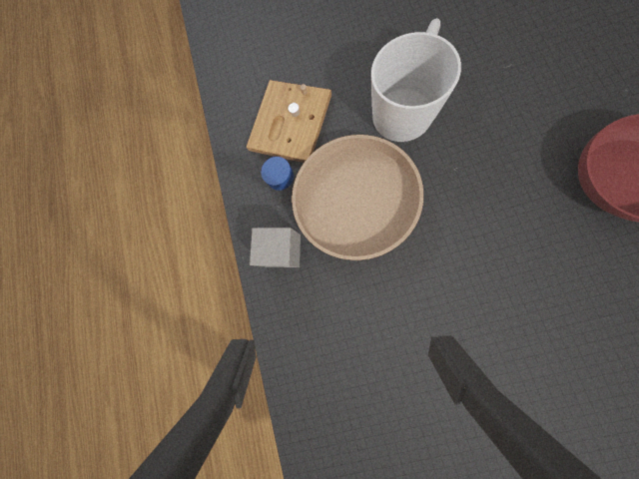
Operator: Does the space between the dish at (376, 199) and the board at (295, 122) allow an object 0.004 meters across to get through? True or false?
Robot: True.
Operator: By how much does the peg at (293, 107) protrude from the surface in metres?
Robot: Approx. 0.009 meters.
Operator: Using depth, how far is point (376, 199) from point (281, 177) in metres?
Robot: Approx. 0.115 meters.
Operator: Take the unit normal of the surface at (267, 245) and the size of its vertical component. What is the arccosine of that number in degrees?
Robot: Approx. 0 degrees.
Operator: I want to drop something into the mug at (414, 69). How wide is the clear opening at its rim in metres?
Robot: Approx. 0.076 meters.
